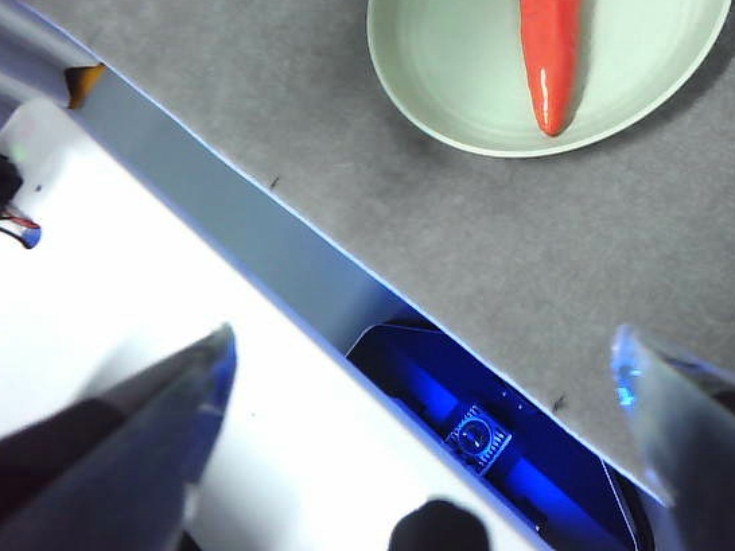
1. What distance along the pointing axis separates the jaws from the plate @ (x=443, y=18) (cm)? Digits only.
28.1
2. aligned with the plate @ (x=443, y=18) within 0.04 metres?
No
